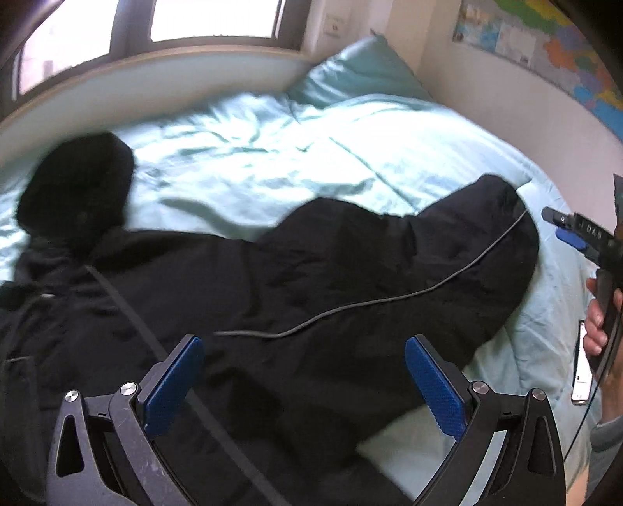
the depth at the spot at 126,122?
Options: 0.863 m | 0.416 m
0.416 m
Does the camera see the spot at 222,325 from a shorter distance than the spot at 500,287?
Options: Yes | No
Yes
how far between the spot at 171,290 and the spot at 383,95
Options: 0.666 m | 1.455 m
0.666 m
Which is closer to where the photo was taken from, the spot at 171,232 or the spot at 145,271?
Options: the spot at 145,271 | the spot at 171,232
the spot at 145,271
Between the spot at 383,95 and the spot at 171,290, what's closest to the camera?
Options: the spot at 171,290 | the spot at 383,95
the spot at 171,290
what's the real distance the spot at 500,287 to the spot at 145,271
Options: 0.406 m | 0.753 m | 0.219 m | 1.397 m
0.406 m
